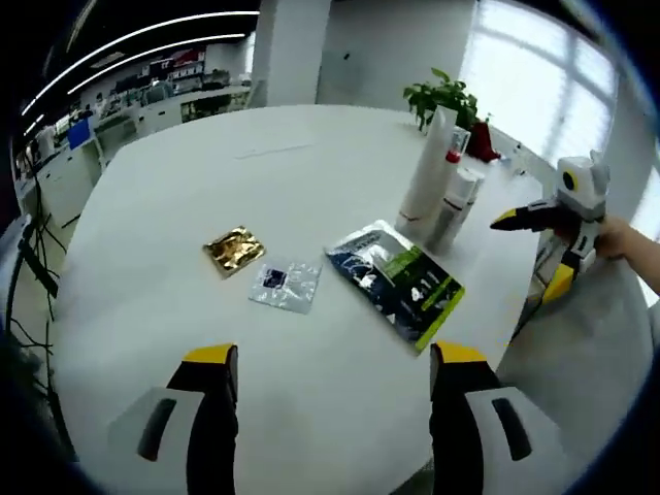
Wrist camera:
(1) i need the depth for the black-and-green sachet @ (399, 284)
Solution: About 24.3 centimetres.
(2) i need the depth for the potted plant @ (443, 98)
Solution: About 68.8 centimetres.
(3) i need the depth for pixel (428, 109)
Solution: About 77.7 centimetres.
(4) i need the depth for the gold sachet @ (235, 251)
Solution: About 24.7 centimetres.
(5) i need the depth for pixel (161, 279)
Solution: About 19.8 centimetres.
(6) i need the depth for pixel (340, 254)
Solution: About 26.3 centimetres.
